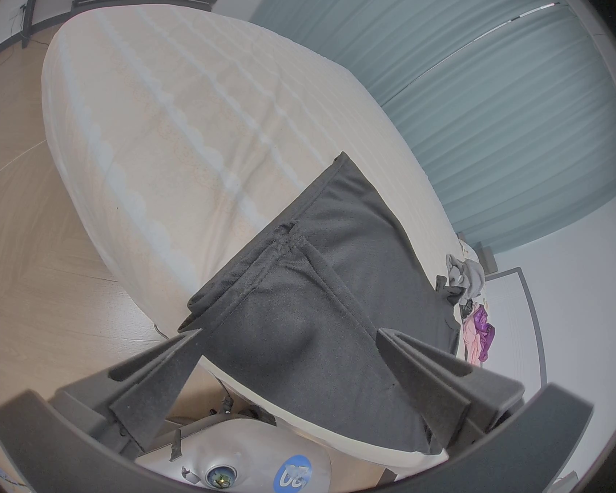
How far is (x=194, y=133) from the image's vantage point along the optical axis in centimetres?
13.6

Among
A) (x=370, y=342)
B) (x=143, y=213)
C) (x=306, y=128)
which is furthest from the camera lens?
(x=306, y=128)

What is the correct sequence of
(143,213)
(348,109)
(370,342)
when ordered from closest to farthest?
(143,213) → (370,342) → (348,109)

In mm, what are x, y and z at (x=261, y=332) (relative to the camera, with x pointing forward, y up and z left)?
(127, -62, 33)

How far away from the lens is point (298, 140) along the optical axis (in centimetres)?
23.5

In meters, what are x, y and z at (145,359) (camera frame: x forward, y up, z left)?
(0.051, -0.045, 0.062)

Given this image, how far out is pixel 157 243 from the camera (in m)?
0.10

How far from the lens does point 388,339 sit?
83 mm

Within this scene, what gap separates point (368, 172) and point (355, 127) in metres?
0.16

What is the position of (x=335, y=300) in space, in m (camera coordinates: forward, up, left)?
(0.181, -0.052, -0.027)

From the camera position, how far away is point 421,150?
131.7cm

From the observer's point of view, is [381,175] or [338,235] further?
[381,175]

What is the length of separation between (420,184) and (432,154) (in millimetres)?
891

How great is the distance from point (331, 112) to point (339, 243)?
31.6cm

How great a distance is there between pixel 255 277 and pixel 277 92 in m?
0.29

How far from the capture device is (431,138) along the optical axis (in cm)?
122.4

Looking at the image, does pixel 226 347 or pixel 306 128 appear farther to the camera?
pixel 306 128

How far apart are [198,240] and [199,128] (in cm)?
11.1

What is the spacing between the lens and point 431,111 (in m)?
1.10

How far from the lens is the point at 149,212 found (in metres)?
0.10

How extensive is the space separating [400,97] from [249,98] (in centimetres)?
155.9

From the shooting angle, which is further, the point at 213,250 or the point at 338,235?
the point at 338,235

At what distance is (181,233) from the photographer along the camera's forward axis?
114 mm
